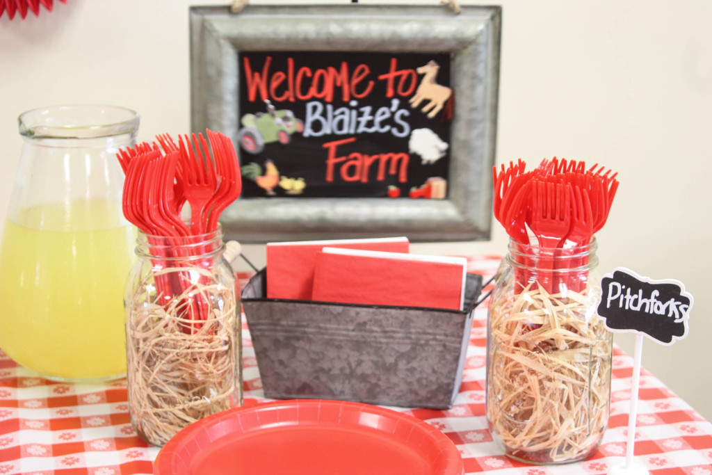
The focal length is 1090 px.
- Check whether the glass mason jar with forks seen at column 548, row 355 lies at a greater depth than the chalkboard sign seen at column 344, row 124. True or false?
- False.
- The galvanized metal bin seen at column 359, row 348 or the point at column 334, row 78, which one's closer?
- The galvanized metal bin seen at column 359, row 348.
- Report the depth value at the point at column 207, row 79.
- 118cm.
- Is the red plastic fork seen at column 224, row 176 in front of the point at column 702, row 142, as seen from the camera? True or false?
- True.
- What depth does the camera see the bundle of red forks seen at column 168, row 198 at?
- 86cm.
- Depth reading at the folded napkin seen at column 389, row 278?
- 94cm.
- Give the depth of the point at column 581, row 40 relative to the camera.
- 121cm.
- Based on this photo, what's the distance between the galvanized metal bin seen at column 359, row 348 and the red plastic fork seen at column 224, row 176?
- 19cm.
